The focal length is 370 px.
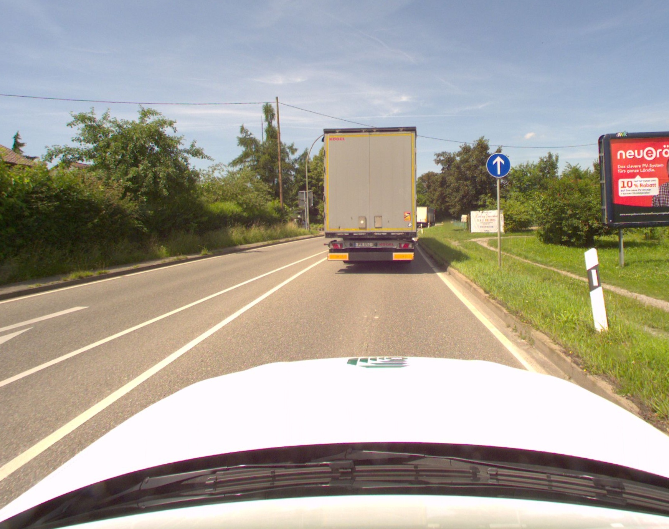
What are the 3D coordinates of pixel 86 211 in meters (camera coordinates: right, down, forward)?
(-7.73, -1.73, 12.46)

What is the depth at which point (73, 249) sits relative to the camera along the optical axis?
12.2 meters

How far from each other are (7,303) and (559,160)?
47060 millimetres

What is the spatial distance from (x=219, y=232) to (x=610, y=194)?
17.7 m

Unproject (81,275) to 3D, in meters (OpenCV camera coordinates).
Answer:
(-6.25, 0.19, 10.14)

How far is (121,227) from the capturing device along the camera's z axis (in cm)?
1406

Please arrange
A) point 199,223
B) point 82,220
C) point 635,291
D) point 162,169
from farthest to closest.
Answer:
point 199,223 → point 162,169 → point 82,220 → point 635,291

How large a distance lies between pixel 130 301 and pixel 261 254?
957 centimetres

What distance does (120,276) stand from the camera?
11.2 meters

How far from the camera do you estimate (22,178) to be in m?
10.0

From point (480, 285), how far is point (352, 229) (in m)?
4.14

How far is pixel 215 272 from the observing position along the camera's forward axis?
11260mm

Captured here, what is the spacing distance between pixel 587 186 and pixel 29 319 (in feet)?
63.6

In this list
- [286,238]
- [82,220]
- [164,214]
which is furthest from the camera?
[286,238]

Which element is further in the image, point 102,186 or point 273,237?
point 273,237

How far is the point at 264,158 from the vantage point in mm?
36847

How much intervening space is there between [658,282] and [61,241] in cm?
1623

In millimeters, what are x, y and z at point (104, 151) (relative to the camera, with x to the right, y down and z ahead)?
(-9208, -4567, 15626)

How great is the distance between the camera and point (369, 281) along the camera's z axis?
9173mm

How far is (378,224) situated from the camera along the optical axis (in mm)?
10304

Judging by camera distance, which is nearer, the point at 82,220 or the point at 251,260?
the point at 82,220

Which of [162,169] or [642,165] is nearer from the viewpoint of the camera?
[642,165]

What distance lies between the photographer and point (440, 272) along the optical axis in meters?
10.1
